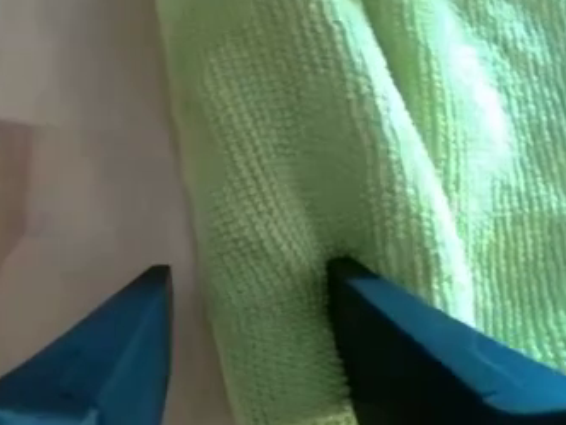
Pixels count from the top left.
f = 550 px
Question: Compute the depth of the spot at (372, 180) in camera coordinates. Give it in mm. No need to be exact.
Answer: ~99 mm

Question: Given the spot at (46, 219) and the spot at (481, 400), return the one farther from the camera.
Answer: the spot at (46, 219)

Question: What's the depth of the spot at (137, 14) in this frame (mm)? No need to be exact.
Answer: ~103 mm

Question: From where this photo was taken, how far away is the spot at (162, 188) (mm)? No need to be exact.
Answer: ~97 mm

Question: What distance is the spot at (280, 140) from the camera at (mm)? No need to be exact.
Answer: ~100 mm

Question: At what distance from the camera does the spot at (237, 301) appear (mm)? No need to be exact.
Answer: ~95 mm

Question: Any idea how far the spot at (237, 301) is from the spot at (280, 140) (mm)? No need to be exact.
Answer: ~30 mm

